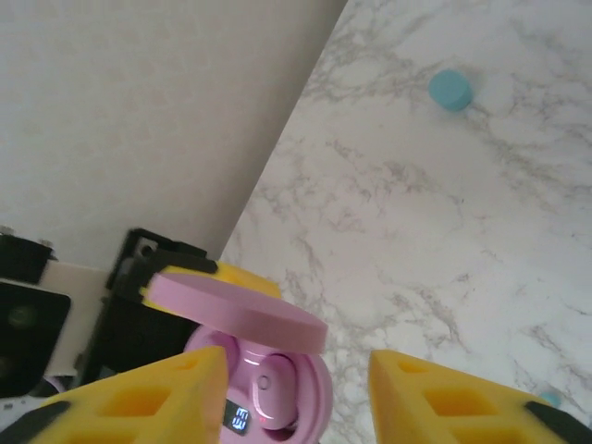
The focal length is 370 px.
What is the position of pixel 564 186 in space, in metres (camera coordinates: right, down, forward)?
(0.267, -0.038, 0.359)

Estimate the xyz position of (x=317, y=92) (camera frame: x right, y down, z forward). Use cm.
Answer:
(4.1, -25.5, 69.8)

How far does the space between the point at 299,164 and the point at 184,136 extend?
8.92 inches

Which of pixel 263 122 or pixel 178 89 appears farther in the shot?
pixel 263 122

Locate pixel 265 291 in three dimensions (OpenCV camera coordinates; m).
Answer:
(-0.013, 0.029, 0.158)

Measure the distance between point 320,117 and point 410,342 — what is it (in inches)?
16.77

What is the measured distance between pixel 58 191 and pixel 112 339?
542 millimetres

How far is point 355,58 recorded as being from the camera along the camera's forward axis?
64.7 cm

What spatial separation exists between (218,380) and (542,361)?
35.4 centimetres

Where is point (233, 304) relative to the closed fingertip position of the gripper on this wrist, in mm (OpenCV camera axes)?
(-16, -15, 0)

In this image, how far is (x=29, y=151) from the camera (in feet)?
1.834

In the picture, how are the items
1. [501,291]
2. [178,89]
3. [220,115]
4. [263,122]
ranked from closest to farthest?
1. [501,291]
2. [178,89]
3. [220,115]
4. [263,122]

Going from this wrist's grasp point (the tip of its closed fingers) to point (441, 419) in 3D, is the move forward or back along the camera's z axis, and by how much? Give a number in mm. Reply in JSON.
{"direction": "back", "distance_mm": 34}

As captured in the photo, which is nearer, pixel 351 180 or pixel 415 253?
pixel 415 253

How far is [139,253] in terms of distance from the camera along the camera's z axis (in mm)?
188

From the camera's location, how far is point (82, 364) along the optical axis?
166 mm

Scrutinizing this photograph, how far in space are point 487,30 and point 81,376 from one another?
568 mm

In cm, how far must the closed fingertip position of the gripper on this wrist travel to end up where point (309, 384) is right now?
2.4

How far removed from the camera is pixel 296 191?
0.653m

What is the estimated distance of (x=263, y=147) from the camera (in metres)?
0.802

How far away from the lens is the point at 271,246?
0.659 m

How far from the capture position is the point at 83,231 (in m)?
0.648

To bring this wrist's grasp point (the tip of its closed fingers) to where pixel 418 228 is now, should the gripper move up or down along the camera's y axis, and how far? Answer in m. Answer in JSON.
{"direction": "up", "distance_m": 0.030}

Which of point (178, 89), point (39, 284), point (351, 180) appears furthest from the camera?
point (178, 89)

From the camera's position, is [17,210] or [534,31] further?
[17,210]

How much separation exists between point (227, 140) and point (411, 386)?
727 millimetres

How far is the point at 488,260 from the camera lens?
0.389 m
